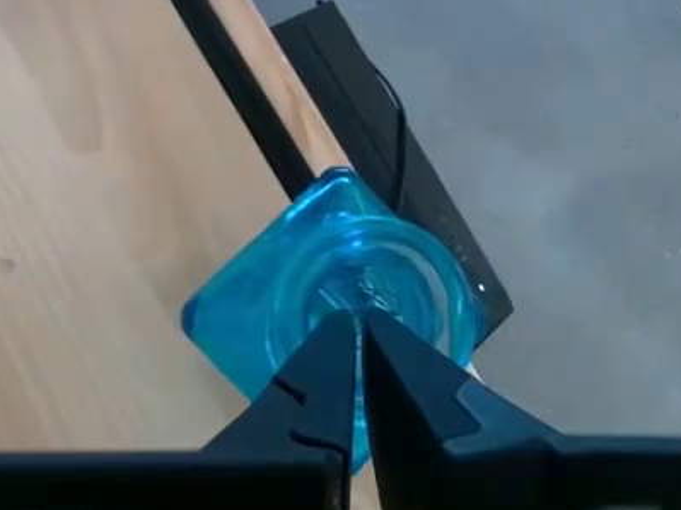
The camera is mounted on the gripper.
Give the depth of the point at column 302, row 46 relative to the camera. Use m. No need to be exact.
Roughly 0.66 metres
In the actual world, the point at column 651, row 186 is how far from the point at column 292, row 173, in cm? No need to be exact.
Roughly 130 centimetres
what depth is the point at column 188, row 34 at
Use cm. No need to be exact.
Roughly 25 centimetres
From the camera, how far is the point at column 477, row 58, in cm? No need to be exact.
Roughly 127 centimetres
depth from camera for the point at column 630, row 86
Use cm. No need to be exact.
Roughly 134 centimetres
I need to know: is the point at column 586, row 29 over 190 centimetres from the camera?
No
